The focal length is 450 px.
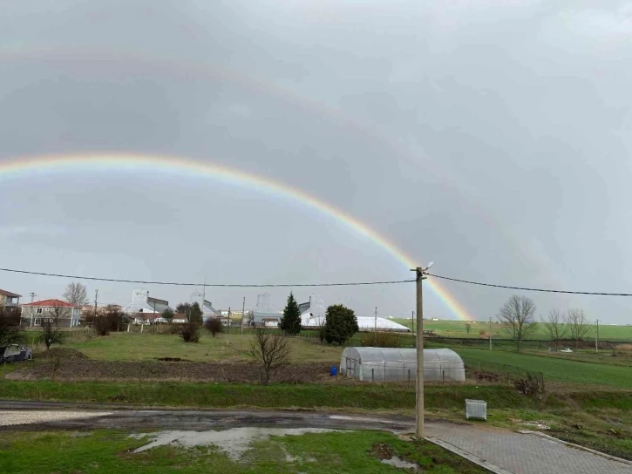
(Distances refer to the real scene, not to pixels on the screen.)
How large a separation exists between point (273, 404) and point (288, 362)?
6.88 meters

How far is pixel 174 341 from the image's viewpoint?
73.7 metres

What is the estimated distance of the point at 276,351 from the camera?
3483cm

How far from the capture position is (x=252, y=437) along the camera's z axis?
1935cm

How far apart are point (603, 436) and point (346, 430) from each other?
1343cm

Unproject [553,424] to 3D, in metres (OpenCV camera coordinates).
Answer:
(13.43, 10.67, 25.56)

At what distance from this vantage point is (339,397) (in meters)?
32.1

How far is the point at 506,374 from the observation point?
42284 millimetres

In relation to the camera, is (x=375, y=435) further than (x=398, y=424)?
No

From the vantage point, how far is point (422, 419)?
1984 cm

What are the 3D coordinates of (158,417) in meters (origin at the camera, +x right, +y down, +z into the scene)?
(-8.49, 9.76, 24.25)

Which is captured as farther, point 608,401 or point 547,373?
point 547,373

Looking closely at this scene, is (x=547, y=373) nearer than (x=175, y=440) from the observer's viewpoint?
No

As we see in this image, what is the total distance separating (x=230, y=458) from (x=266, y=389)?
17.4 metres

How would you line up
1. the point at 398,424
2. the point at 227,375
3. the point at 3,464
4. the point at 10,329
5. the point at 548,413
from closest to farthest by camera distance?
1. the point at 3,464
2. the point at 398,424
3. the point at 548,413
4. the point at 227,375
5. the point at 10,329

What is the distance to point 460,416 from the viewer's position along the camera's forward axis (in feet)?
89.2

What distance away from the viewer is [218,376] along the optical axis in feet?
119

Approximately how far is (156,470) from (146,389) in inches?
765

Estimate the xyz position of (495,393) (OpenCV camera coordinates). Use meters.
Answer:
(14.09, 12.32, 35.41)

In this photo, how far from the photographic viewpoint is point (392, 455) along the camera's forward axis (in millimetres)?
16634

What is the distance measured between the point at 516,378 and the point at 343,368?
1554cm

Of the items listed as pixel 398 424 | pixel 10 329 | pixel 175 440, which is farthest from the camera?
pixel 10 329

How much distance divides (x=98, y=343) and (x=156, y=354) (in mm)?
15975
